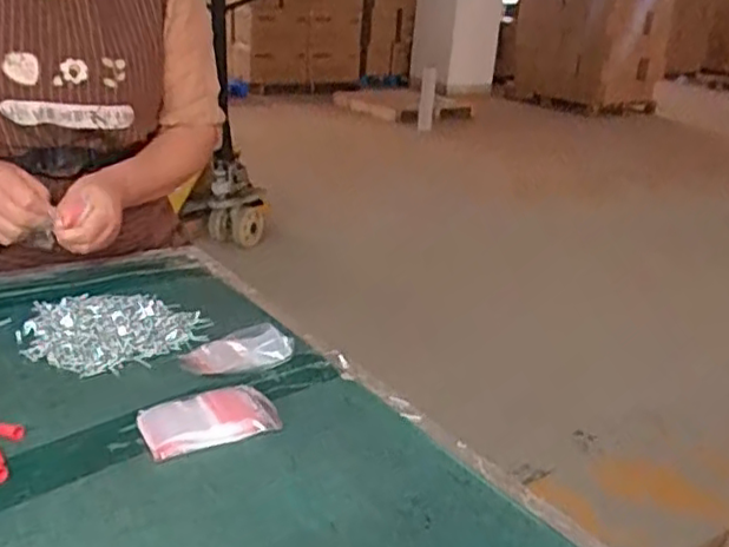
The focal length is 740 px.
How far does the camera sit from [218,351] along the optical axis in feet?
2.539

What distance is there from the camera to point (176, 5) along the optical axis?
3.355ft

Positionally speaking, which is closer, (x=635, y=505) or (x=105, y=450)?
(x=105, y=450)

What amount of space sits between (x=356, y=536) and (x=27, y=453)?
28.1 centimetres

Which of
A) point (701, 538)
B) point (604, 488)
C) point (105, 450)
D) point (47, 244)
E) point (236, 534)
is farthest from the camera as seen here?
point (604, 488)

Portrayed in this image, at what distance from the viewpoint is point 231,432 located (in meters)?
0.639

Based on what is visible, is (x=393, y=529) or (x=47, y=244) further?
(x=47, y=244)

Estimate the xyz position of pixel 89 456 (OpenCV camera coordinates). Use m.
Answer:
(-0.224, 0.149, 0.601)

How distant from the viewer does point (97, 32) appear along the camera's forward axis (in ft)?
3.011

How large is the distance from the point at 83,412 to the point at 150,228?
1.663ft

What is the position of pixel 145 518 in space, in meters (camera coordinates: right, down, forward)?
(-0.160, 0.179, 0.539)

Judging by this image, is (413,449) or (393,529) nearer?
(393,529)

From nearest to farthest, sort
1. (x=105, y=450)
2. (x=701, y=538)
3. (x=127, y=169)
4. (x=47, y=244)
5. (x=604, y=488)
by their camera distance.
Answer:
(x=105, y=450) < (x=47, y=244) < (x=127, y=169) < (x=701, y=538) < (x=604, y=488)

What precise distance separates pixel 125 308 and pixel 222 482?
31.3 cm

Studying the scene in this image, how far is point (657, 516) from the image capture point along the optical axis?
5.829 ft

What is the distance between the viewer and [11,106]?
0.960 meters

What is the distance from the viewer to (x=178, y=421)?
63.8cm

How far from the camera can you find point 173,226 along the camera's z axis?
48.05 inches

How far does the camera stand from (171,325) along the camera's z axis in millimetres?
818

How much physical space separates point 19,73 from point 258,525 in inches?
27.80

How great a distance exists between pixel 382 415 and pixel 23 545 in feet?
1.062

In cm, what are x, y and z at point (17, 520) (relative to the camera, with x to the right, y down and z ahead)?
(-25.0, 17.8, 53.1)

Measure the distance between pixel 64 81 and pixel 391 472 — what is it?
690mm
